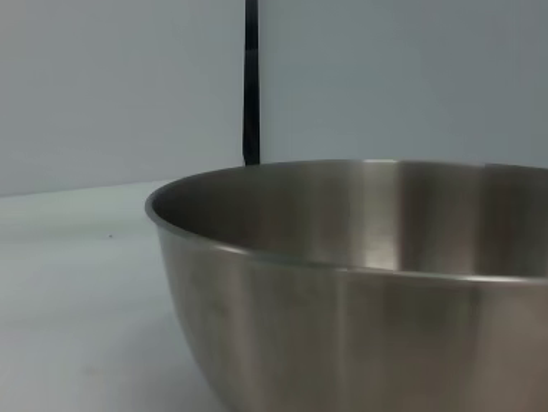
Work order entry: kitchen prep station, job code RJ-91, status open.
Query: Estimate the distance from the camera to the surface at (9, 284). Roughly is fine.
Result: Estimated at 57 cm.
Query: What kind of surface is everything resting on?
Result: It is a plain white, mostly smooth surface.
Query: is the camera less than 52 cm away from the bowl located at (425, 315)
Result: yep
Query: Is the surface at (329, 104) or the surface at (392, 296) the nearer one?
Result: Closer: the surface at (392, 296)
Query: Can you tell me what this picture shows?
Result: A shiny silver metal bowl sits on a white surface, with a pale grey background split by a dark vertical strip.
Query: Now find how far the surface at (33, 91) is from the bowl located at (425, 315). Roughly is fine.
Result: Roughly 66 cm in a straight line.
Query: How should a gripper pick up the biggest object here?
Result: Pinch it by the rim.
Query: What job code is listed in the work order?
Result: The job code is RJ-91.
